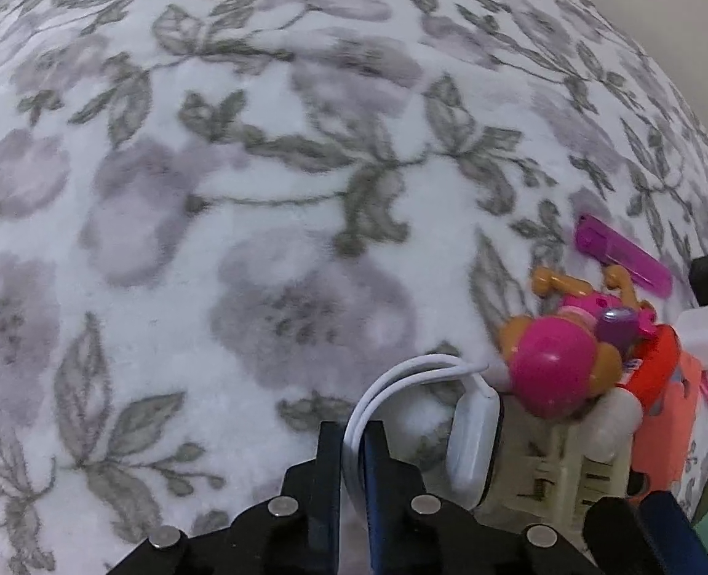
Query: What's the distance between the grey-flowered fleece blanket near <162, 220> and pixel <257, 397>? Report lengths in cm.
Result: 7.5 cm.
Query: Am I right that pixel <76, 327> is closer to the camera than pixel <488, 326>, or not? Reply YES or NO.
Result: YES.
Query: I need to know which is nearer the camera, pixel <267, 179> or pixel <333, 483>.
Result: Pixel <333, 483>.
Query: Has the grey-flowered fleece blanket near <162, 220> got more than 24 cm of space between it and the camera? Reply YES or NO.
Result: NO.
